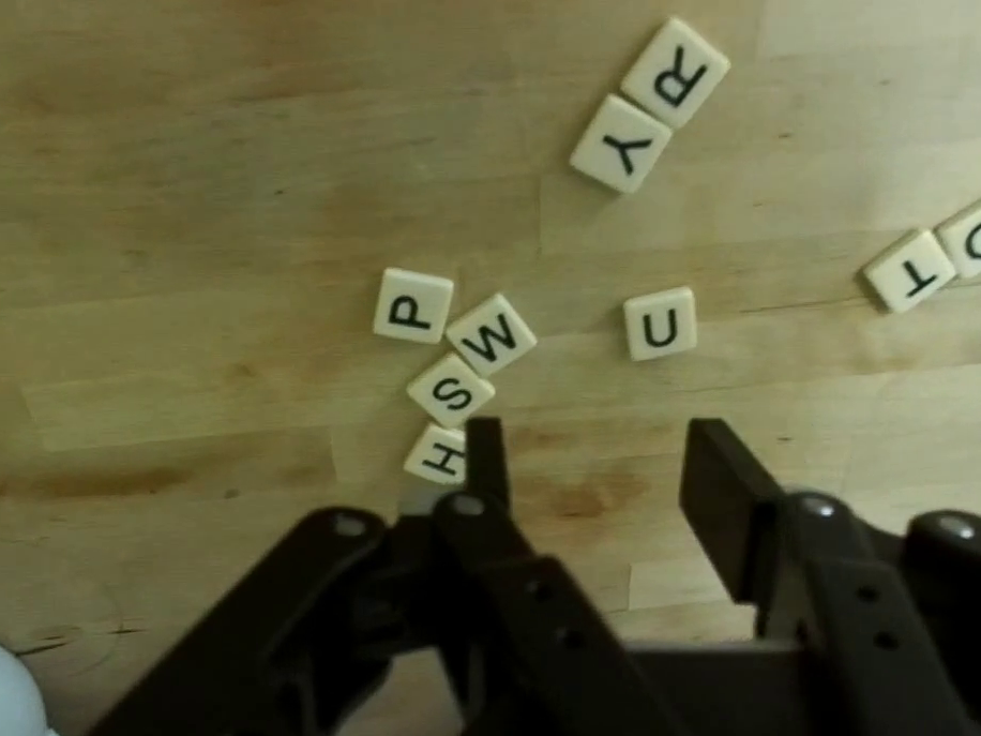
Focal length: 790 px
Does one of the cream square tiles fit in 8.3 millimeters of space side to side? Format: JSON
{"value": false}

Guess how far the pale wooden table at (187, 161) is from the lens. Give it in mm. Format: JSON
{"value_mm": 187}

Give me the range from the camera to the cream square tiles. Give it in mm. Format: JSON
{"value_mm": 217}

